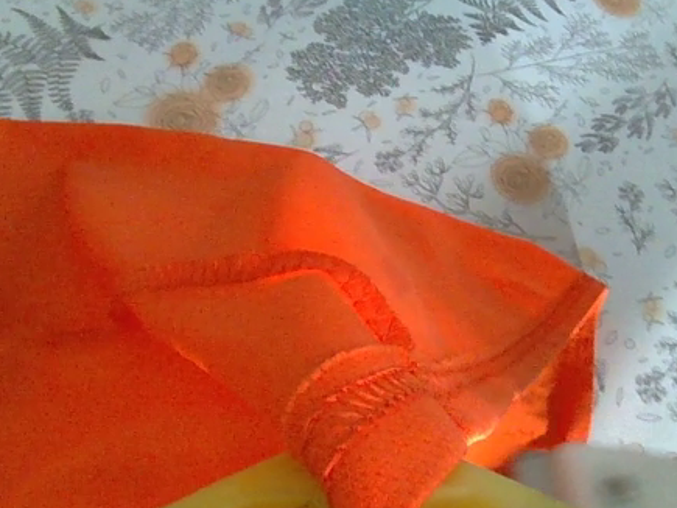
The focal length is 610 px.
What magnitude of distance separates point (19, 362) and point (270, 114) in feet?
0.678

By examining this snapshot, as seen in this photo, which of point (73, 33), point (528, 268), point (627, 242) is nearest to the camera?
point (528, 268)

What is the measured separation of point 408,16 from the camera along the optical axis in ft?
1.478

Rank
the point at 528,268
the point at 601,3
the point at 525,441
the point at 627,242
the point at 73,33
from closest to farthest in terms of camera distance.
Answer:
the point at 525,441 → the point at 528,268 → the point at 627,242 → the point at 73,33 → the point at 601,3

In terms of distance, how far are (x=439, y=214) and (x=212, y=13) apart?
0.225m

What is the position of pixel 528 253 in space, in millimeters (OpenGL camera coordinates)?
(107, 1, -338)

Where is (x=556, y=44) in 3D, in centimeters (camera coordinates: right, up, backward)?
(16.7, 16.0, -45.4)

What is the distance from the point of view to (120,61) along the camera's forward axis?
1.313 ft

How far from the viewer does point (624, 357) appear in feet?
1.123

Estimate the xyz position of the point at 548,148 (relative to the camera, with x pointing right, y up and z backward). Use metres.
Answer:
(0.143, 0.071, -0.406)

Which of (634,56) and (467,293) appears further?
(634,56)

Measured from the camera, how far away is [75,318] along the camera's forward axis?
0.960 ft

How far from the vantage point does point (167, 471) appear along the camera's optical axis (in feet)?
0.864

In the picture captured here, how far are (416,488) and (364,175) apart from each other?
1.040 ft

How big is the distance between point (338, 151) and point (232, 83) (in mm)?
87

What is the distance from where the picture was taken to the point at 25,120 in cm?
34.5

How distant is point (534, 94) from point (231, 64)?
0.215 meters

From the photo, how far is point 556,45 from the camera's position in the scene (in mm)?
453

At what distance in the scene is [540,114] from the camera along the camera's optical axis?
0.419 metres

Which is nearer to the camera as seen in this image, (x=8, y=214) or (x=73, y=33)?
(x=8, y=214)

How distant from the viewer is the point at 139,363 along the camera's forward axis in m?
0.286

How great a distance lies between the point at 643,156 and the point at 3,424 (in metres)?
0.411

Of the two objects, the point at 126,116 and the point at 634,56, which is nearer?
the point at 126,116
